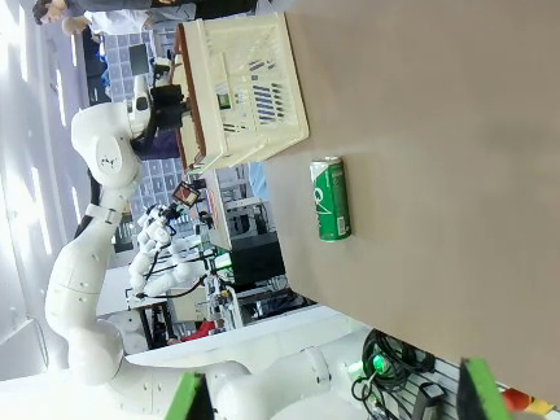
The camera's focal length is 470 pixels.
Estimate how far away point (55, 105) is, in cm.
569.4
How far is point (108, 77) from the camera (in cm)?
588.6
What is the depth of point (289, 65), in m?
0.829
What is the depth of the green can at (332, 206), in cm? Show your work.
Actual span ≈ 13.3 cm
Edges: (325, 157), (337, 241)
Span in the image = √((337 − 325)² + (241 − 157)²) = 85 px
Depth = focal length × actual span / span in the image = 470 × 13.3 / 85 = 73.5 cm
